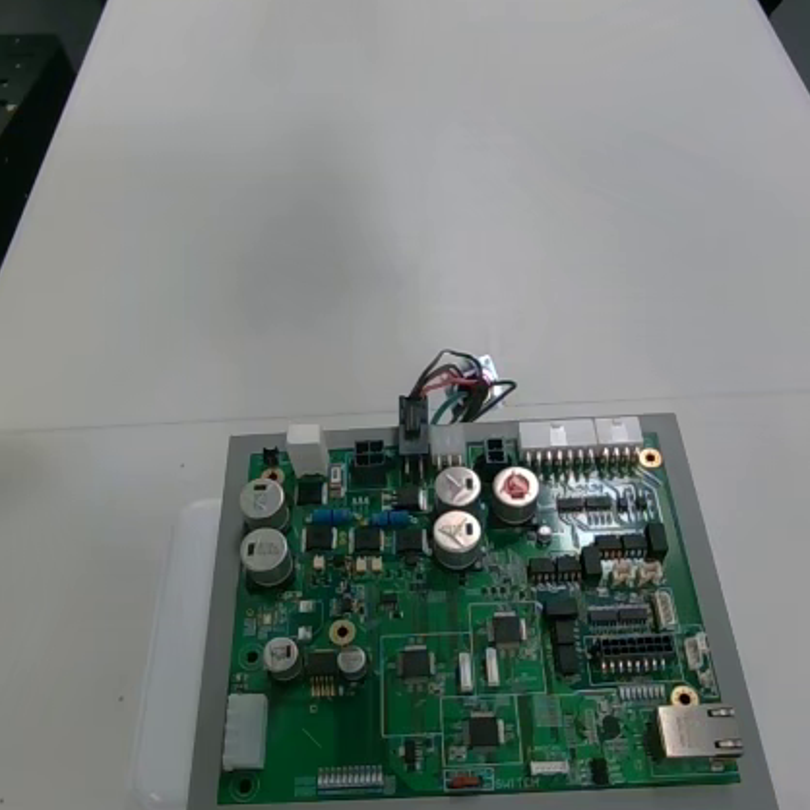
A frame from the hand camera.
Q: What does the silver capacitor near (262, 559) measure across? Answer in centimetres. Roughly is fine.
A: It's about 2 cm across.
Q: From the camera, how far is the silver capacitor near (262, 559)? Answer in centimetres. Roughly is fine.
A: About 28 cm from the camera.
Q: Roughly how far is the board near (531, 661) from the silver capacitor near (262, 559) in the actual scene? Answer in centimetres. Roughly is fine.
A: About 10 cm.
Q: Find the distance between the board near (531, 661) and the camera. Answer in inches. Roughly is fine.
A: It's about 11 in away.
